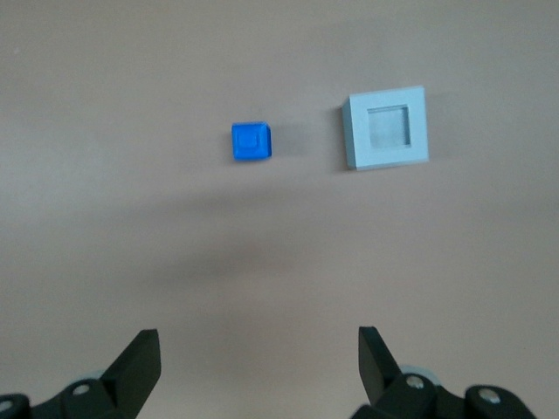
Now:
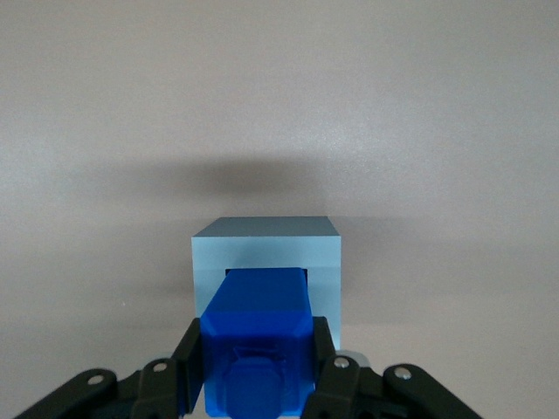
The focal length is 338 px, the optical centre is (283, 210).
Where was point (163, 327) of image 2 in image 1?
[313, 179]
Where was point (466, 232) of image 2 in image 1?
[490, 100]
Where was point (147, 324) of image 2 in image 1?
[303, 178]
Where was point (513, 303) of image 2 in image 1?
[522, 141]
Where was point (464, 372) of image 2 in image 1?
[496, 188]
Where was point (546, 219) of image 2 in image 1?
[538, 86]
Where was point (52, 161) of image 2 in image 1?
[243, 85]
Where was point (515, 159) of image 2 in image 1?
[516, 52]
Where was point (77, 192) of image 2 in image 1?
[258, 101]
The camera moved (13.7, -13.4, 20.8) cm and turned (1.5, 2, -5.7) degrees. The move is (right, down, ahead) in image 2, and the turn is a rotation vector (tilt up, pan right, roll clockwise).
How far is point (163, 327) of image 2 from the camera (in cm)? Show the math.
Same point in image 1: (313, 179)
Lens distortion: small
Corrected for the turn = (313, 179) rotated by (-1.5, -2, 5.7) degrees = (304, 190)
Shift in x = 304 - 163 = 141 px
Pixels from centre = 304 - 283 = 21 px
Depth = (focal length × move right - pixels from centre × move ahead) / shift = (338 × 13.7 - 21 × 20.8) / 141 = (4630.6 - 436.8) / 141 = 4193.8 / 141 = 29.7 cm
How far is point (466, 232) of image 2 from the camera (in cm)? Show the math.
Same point in image 1: (490, 100)
Lens distortion: small
Corrected for the turn = (490, 100) rotated by (-1.5, -2, 5.7) degrees = (482, 132)
Shift in y = 132 - 232 = -100 px
Pixels from centre = 132 - 210 = -78 px
Depth = (focal length × move down - pixels from centre × move ahead) / shift = (338 × (-13.4) - (-78) × 20.8) / (-100) = (-4529.2 - (-1622.4)) / (-100) = -2906.8 / (-100) = 29.1 cm
